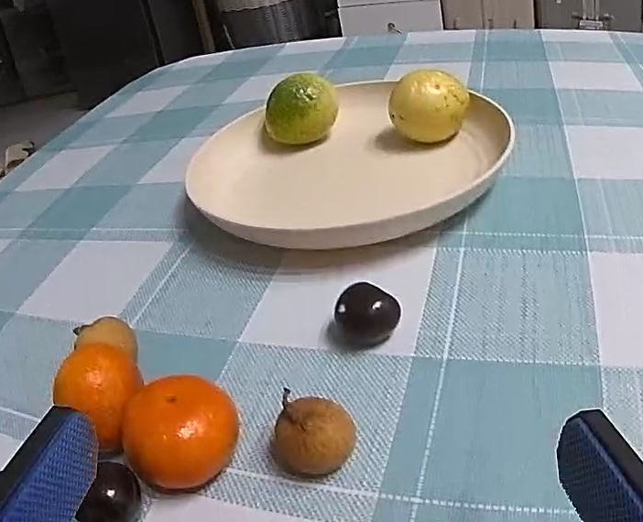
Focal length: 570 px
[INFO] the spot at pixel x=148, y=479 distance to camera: 18.3 cm
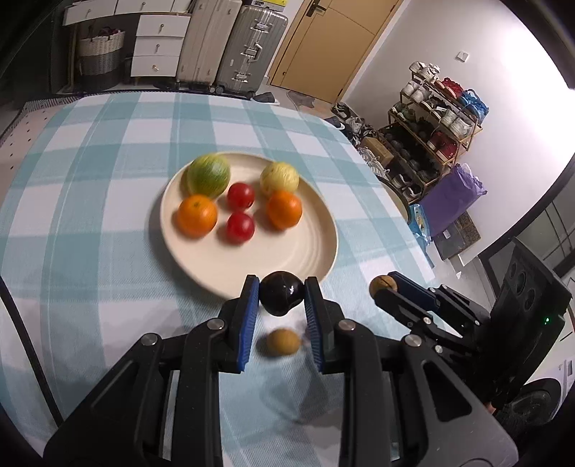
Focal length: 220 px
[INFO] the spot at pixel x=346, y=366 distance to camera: 6.0 cm
